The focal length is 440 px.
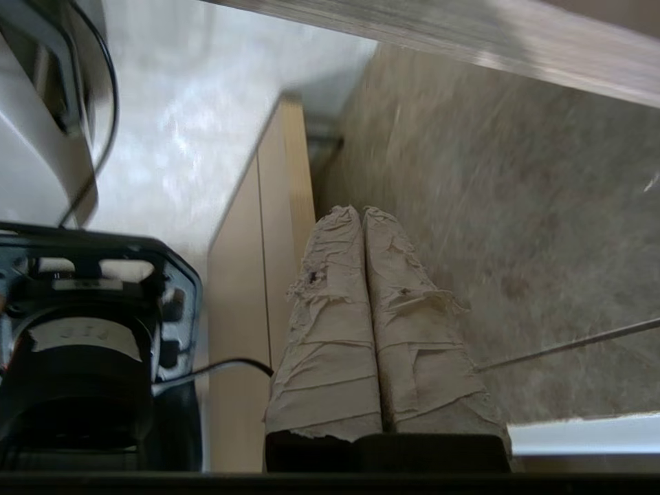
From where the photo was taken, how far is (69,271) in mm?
323

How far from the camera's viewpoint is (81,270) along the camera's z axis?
1.069 feet

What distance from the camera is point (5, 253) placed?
29.8cm

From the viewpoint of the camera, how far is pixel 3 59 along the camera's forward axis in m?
0.399

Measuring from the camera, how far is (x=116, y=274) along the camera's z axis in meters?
0.338

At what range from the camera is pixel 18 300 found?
316 millimetres

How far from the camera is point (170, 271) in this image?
36.1 centimetres

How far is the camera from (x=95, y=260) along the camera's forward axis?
0.326 meters

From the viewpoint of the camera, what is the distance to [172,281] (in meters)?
0.366
